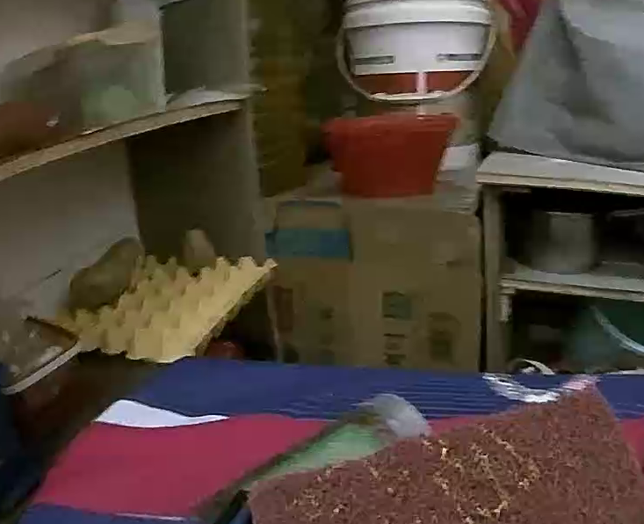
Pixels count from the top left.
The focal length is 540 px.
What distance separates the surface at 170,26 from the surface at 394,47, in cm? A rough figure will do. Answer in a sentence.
The segment joining the surface at 170,26 and the surface at 394,47 has a length of 42 centimetres.
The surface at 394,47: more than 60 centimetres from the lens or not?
yep
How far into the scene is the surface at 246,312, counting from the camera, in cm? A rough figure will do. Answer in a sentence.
In camera coordinates, the surface at 246,312 has a depth of 93 centimetres.
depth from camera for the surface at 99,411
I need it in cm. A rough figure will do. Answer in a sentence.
From where the picture was taken, the surface at 99,411 is about 58 centimetres away.
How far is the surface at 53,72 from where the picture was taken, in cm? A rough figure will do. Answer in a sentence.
The distance between the camera and the surface at 53,72 comes out to 57 centimetres.
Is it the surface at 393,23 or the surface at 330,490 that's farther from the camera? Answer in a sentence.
Of the surface at 393,23 and the surface at 330,490, the more remote from the camera is the surface at 393,23.
